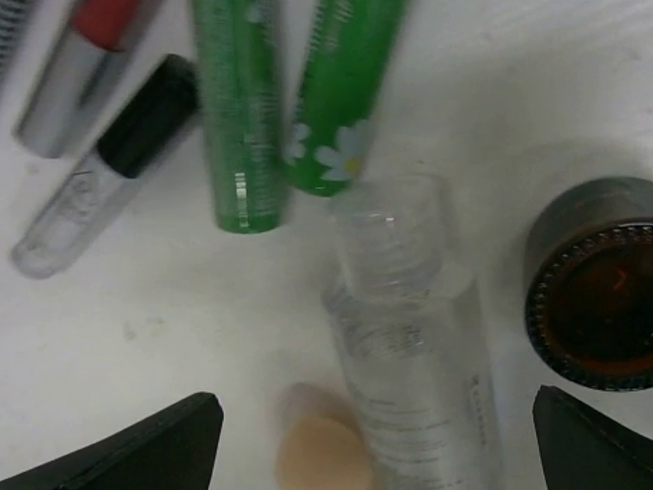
- Find: distance between gripper tips and the red-capped pencil. I need it in meters.
- The gap between the jaw tips and the red-capped pencil is about 0.114 meters.
- hmm, the round dark jar... left of my hand or right?
- From the hand's current position, the round dark jar is to the right.
- Tell me whether the jaws would still fall short of the black cap once pushed 0.037 meters along their axis.
- yes
- Is the separation between the beige sponge and the tool tip below 0.036 meters?
- no
- Could you work out how far sideways the hand has to go to line up with the black cap, in meters?
- To be in line with the black cap, the fingertips should slide 0.058 meters left.
- Along the approach direction, how far is the round dark jar past the fingertips, in meters?
- In the gripper's forward direction, the gap from the tips to the round dark jar measures 0.007 meters.
